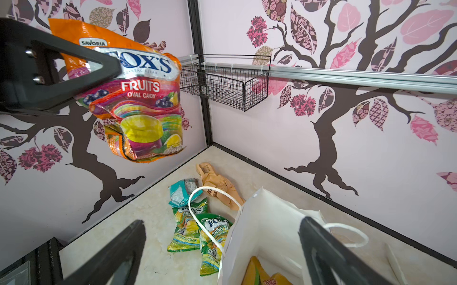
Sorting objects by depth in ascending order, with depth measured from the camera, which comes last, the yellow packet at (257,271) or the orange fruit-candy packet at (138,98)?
the yellow packet
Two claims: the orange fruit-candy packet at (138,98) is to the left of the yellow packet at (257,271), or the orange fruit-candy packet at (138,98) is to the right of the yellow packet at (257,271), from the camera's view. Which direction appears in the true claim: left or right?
left
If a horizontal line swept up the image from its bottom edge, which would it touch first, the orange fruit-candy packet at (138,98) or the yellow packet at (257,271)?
the yellow packet
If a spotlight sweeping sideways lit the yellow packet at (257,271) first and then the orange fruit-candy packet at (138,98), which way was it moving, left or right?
left
